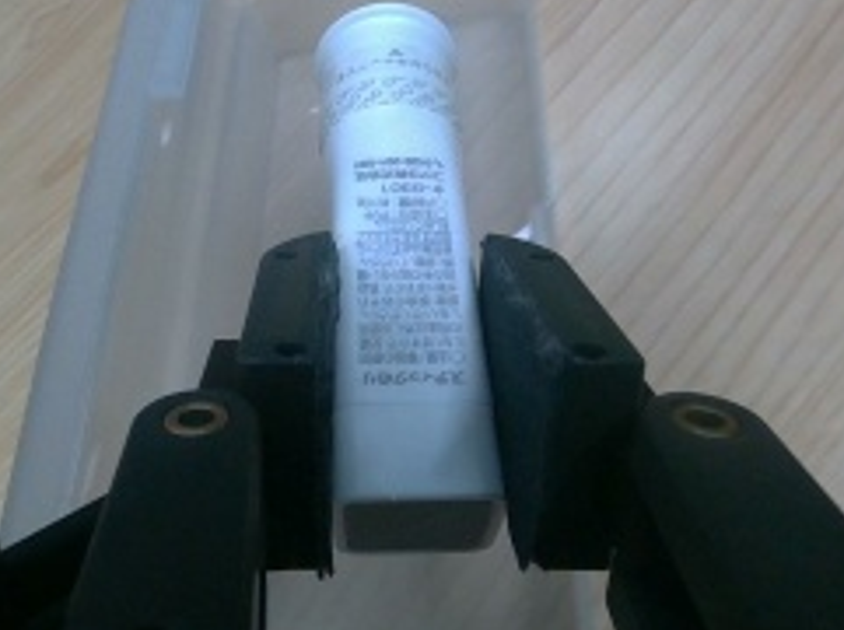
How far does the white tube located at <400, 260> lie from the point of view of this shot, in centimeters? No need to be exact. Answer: 10 cm
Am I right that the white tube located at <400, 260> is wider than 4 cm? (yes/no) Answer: no
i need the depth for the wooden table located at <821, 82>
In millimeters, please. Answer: 160 mm
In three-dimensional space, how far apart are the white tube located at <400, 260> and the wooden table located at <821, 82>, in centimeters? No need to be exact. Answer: 12 cm
